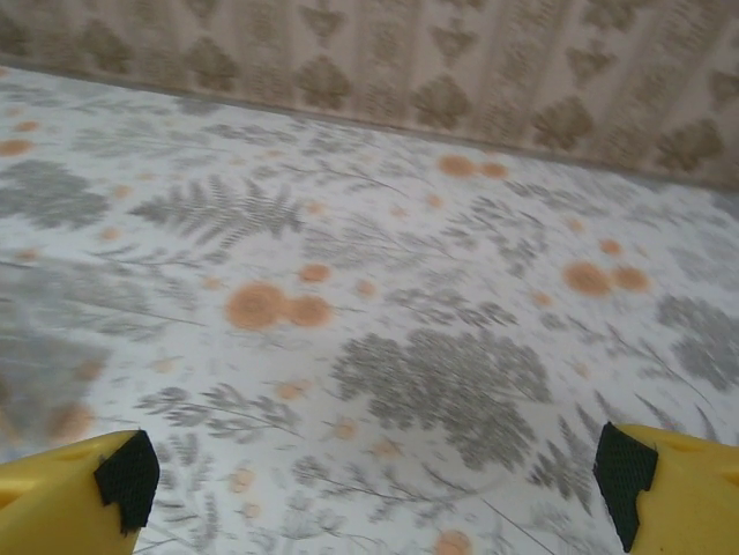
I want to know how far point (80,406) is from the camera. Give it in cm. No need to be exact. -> 29
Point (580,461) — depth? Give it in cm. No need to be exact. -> 29
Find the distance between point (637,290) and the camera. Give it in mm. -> 389
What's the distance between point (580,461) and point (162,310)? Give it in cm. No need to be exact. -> 31
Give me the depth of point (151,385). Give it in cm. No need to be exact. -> 30
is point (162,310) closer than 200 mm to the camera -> no
